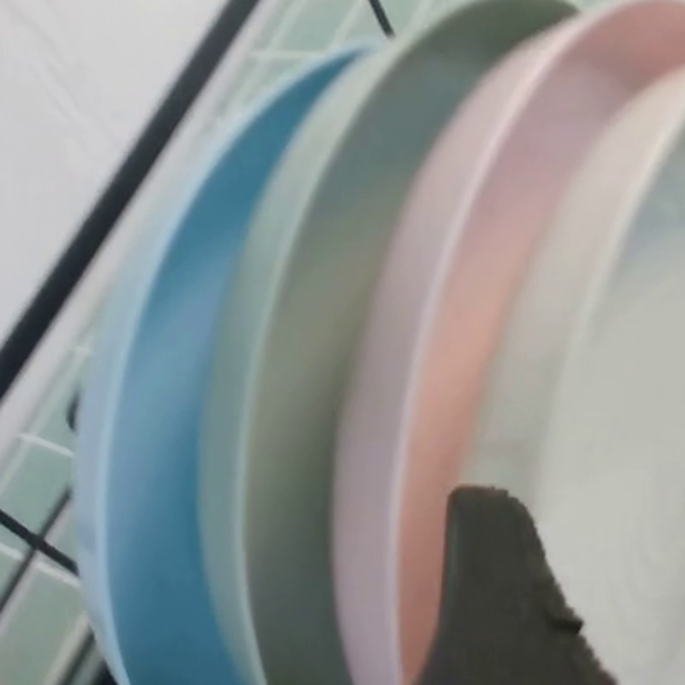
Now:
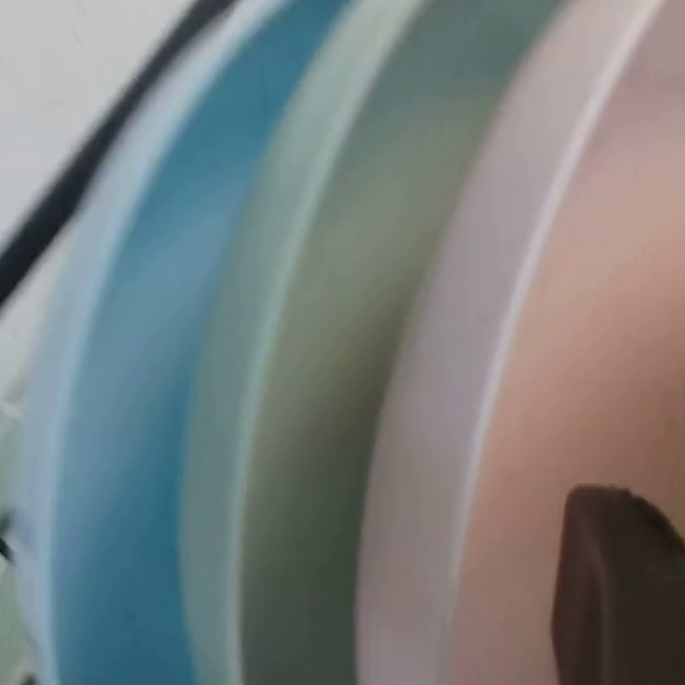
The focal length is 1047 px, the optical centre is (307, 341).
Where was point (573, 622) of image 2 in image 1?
on the gripper
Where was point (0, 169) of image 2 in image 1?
[7, 225]
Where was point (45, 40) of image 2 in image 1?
[38, 109]
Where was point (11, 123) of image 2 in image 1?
[13, 184]
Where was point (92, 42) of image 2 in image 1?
[79, 106]
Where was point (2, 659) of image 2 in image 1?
[42, 656]
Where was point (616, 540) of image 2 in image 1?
on the gripper
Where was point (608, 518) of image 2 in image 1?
on the gripper
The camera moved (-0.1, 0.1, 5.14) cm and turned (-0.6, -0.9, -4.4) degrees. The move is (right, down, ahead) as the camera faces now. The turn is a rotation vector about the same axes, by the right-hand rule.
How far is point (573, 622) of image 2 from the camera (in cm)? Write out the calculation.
Same point in image 1: it moves with the camera, so can't triangulate
Depth ≈ 10.9 cm
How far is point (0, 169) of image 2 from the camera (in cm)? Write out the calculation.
Same point in image 1: (7, 225)
Lens distortion: small
With the camera's turn undone = (7, 225) rotated by (0.6, 0.9, 4.4) degrees = (34, 192)
Shift in x = 34 − 0 = 34 px
Pixels from centre = 34 − 307 = -273 px
Depth = (focal length × move right − pixels from centre × move ahead) ÷ shift = (1047 × (-0.1) − (-273) × 5.14) ÷ 34 = (-104.7 − (-1403.22)) ÷ 34 = 1298.52 ÷ 34 = 38.2 cm
